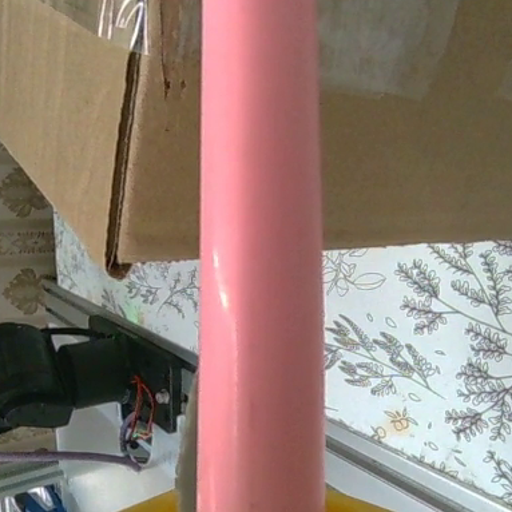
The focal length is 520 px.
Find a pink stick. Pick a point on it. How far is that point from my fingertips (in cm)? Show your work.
Where the fingertips would meet: at (249, 510), depth: about 9.3 cm
Pink stick: at (261, 481), depth: about 5.1 cm
Forward = object depth - fingertip depth = 5.1 - 9.3 = -4.2 cm
Right of the fingertips: about 0.1 cm
Down from the fingertips: about -1.9 cm
Total distance = sqrt(forward^2 + right^2 + down^2) = sqrt((-4.2)^2 + 0.1^2 + (-1.9)^2) = 4.6 cm
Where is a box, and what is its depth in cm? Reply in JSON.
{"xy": [463, 96], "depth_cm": 13.3}
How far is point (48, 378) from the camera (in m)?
0.433
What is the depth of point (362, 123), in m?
0.120
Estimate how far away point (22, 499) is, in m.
0.849
